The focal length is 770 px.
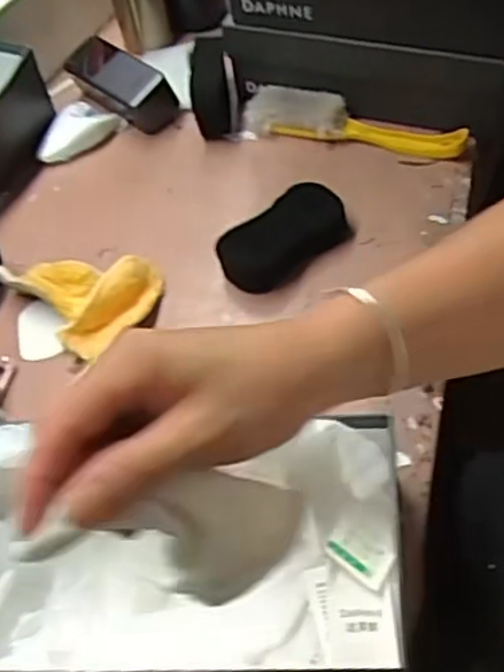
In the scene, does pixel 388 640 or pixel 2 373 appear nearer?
pixel 388 640

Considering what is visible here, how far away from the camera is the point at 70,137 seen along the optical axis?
2.637 ft

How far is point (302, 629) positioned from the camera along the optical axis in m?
0.495

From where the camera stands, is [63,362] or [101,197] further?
[101,197]

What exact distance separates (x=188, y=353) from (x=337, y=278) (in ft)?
1.300

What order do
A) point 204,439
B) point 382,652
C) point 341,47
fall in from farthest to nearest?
point 341,47 → point 382,652 → point 204,439

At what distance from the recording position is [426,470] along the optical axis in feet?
1.860

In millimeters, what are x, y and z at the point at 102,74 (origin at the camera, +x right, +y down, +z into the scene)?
(-158, -278, 825)

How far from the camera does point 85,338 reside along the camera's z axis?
0.656m

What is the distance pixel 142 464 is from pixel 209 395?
0.035 m

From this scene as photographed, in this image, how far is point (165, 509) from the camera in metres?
0.318

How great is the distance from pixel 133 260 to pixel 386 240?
0.229 metres

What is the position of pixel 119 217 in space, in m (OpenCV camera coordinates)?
(-0.127, -0.115, 0.758)

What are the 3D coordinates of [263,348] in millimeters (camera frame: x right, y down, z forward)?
(5, 5, 316)

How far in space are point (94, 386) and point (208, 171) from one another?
1.766 feet

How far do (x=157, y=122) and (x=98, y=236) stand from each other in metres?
0.165

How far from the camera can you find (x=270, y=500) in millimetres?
352

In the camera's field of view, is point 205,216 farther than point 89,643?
Yes

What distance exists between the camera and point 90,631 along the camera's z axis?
19.99 inches

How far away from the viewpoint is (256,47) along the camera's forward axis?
789 mm

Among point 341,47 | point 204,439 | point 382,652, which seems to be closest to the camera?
point 204,439

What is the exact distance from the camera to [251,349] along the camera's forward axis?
1.029 feet

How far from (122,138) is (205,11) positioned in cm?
23.9
